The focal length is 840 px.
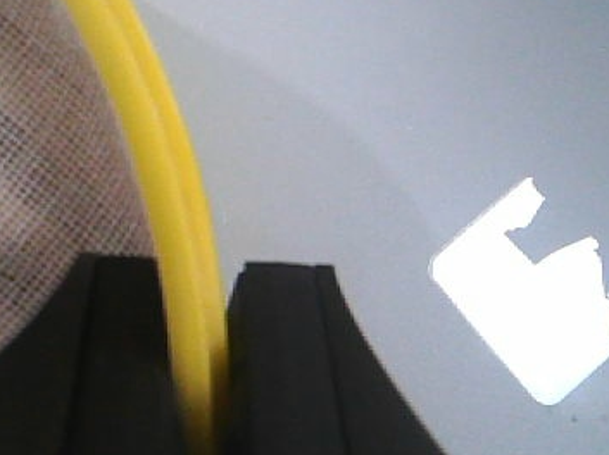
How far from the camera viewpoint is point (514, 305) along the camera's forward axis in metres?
0.243

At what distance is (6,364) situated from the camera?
0.085 meters

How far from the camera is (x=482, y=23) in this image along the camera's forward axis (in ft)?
0.790

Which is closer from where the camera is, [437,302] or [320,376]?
[320,376]

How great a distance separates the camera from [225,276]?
0.229 metres

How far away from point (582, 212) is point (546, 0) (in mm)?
60

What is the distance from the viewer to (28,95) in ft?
0.451

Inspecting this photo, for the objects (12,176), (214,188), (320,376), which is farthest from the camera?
(214,188)

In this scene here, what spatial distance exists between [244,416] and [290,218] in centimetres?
15.0

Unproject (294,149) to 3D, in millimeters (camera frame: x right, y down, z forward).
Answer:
(-3, -22, 233)

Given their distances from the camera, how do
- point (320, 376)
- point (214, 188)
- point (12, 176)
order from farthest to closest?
1. point (214, 188)
2. point (12, 176)
3. point (320, 376)

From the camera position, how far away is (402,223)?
23.8 cm

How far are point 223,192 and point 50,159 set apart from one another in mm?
94

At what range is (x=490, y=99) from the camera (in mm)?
241

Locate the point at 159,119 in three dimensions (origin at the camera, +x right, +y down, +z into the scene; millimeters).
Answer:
(-17, -13, 99)

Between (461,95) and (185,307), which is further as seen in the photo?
(461,95)

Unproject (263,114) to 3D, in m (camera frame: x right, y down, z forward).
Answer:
(-0.011, -0.031, 0.232)

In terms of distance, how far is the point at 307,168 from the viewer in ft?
0.768

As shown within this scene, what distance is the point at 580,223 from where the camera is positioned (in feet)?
0.805

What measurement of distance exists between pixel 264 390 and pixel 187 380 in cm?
1.2

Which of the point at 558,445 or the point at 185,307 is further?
the point at 558,445

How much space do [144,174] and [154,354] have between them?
0.020 meters
